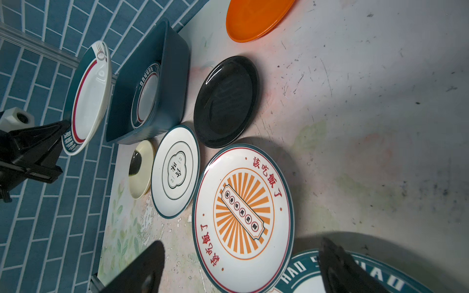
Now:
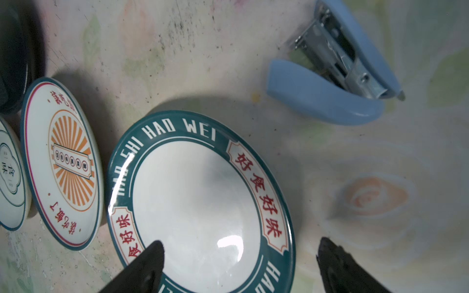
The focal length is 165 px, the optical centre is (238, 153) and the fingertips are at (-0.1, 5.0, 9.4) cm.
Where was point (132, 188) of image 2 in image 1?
[297, 286]
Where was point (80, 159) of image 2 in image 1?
[253, 218]
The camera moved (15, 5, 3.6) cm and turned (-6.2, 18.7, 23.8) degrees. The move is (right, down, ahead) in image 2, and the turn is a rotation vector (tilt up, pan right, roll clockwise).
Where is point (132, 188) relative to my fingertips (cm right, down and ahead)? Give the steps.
In image 1: (297, 286)
Lens distortion: small
Corrected for the turn = (297, 286) rotated by (6.2, -18.7, -23.8) degrees = (277, 230)
Parallax in x = 277 - 132 = 145 px
Pixels from centre = 277 - 238 = 39 px
Depth = (focal length * move right - pixels from centre * move ahead) / parallax = (165 * 15 - 39 * 3.6) / 145 = (2475 - 140.4) / 145 = 2334.6 / 145 = 16.1 cm
Right of the camera ≈ -10.3 cm
Down from the camera ≈ 3.2 cm
Offset = (right, down, depth) - fingertips = (-10.3, 3.2, 16.1) - (-0.1, 5.0, 9.4) = (-10.2, -1.8, 6.7) cm
Is that point where the fingertips would close? no
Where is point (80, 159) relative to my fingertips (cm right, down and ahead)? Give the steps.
In image 1: (253, 218)
Lens distortion: small
Corrected for the turn = (253, 218) rotated by (6.2, -18.7, -23.8) degrees = (221, 198)
Parallax in x = 221 - 80 = 141 px
Pixels from centre = 221 - 238 = -17 px
Depth = (focal length * move right - pixels from centre * move ahead) / parallax = (165 * 15 - (-17) * 3.6) / 141 = (2475 - (-61.2)) / 141 = 2536.2 / 141 = 18.0 cm
Right of the camera = (x - centre x) * depth / focal length = (80 - 238) * 18.0 / 165 = -17.2 cm
Down from the camera = (y - centre y) * depth / focal length = (159 - 153) * 18.0 / 165 = 0.7 cm
Offset = (right, down, depth) - fingertips = (-17.2, 0.7, 18.0) - (-0.1, 5.0, 9.4) = (-17.1, -4.3, 8.6) cm
Is that point where the fingertips would close? no
